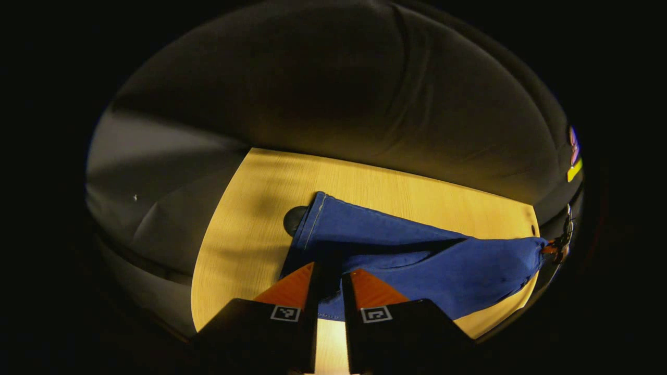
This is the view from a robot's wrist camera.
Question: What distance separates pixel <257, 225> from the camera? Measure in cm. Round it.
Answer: approximately 22 cm

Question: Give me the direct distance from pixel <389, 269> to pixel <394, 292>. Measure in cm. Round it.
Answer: approximately 10 cm

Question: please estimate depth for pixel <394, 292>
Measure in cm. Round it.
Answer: approximately 8 cm

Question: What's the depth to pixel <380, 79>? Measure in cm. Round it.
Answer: approximately 11 cm

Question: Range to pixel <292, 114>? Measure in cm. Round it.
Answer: approximately 17 cm

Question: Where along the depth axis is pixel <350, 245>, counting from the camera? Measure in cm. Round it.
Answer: approximately 19 cm

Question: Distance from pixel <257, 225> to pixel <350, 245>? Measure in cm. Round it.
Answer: approximately 13 cm

